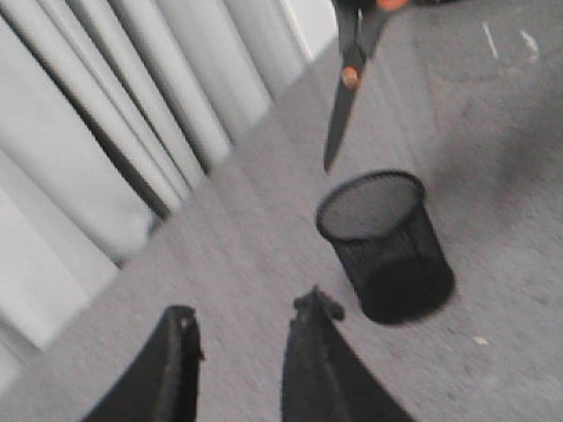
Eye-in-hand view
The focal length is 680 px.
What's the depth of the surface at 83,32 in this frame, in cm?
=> About 77.6 cm.
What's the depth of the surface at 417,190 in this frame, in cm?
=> About 54.6 cm.
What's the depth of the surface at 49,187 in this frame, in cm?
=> About 77.0 cm.
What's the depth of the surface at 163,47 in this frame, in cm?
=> About 87.5 cm.
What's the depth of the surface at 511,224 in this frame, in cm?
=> About 60.5 cm.
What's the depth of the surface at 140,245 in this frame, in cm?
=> About 88.3 cm.
